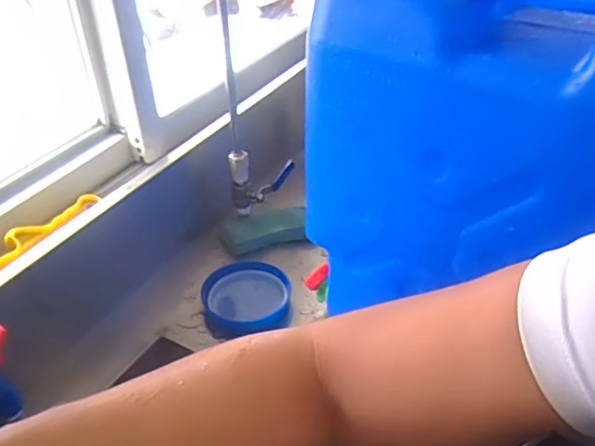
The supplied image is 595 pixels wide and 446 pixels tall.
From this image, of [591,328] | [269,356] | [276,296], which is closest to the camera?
[591,328]

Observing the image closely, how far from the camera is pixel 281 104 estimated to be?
0.972m

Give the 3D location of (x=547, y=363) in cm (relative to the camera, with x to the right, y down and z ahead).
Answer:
(10.6, 6.1, 23.7)

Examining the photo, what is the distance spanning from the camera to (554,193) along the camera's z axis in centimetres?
44.2

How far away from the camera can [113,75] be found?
763 mm

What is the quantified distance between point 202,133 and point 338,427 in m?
0.617

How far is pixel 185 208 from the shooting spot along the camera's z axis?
2.686ft

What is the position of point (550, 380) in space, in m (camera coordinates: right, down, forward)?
(0.107, 0.069, 0.237)

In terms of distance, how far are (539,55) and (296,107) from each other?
58.7 cm

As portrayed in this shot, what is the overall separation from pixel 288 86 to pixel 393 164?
1.660ft

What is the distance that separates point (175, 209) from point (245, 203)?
11.6 cm

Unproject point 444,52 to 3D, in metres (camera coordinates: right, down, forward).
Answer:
(0.111, -0.129, 0.461)

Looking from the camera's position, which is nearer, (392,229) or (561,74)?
(561,74)

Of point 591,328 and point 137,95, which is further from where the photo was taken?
point 137,95

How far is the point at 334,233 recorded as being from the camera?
60.7 cm

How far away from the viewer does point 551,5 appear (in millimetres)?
475

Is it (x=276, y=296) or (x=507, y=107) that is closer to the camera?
(x=507, y=107)

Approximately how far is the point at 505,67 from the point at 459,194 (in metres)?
0.101

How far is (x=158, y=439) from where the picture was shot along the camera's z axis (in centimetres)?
30.6

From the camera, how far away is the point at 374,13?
47.8 cm

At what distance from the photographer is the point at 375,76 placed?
486mm

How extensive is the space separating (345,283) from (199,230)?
318mm

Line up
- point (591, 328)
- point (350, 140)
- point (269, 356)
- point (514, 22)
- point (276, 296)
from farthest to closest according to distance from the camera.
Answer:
point (276, 296)
point (350, 140)
point (514, 22)
point (269, 356)
point (591, 328)
